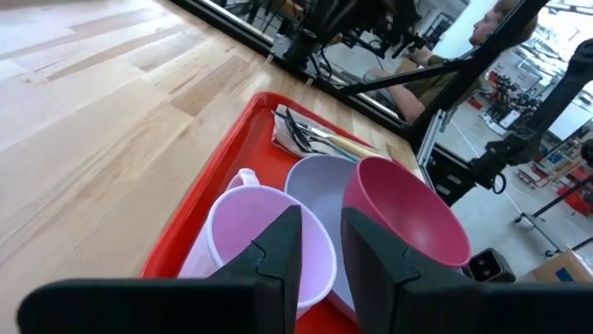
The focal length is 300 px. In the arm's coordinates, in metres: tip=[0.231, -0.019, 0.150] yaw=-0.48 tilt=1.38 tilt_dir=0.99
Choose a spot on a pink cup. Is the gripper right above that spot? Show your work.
Pink cup: pixel (252, 203)
Spot straight below the gripper: below the picture
Gap right in the picture ≈ -0.009 m
Gap up in the picture ≈ 0.083 m
Picture right, in the arm's axes = (cos(yaw), sin(yaw)) = (cos(-0.48), sin(-0.48)) = (0.887, -0.462)
Picture up, in the arm's axes = (-sin(yaw), cos(yaw)) = (0.462, 0.887)
Move = gap right · picture right + gap up · picture up = -0.009 · (0.887, -0.462) + 0.083 · (0.462, 0.887) = (0.030, 0.078) m
Goal = tip + move = (0.231, -0.019) + (0.030, 0.078) = (0.261, 0.059) m
Distance to move = √(0.030² + 0.078²) = 0.084 m
Lined up (within 0.02 m)? 0.084 ≥ 0.02, so no
